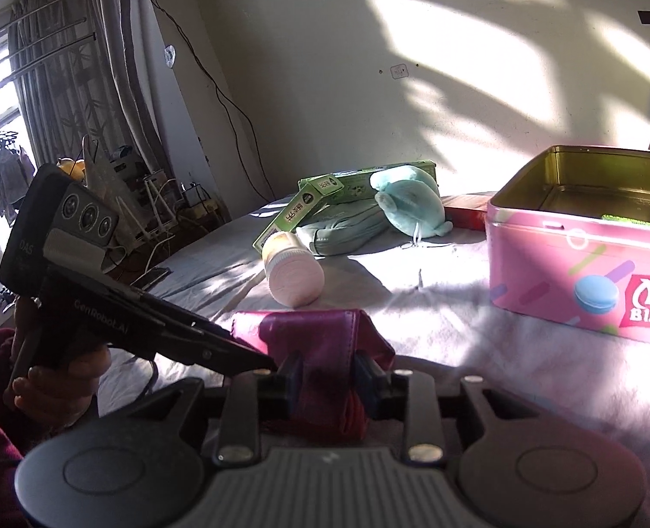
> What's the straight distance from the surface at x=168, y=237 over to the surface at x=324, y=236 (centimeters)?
About 67.4cm.
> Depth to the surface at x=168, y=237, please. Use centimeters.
About 86.5cm.
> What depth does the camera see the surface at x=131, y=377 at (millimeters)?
About 280mm.
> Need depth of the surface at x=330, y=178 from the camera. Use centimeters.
About 42.8cm.
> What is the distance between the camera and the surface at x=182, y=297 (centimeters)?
About 43.5cm.
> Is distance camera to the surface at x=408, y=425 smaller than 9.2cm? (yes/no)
Yes.
